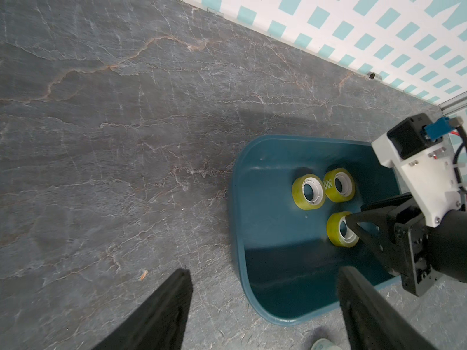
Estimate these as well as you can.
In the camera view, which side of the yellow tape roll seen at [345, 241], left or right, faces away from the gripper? right
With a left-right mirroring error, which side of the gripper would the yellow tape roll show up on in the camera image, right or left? left
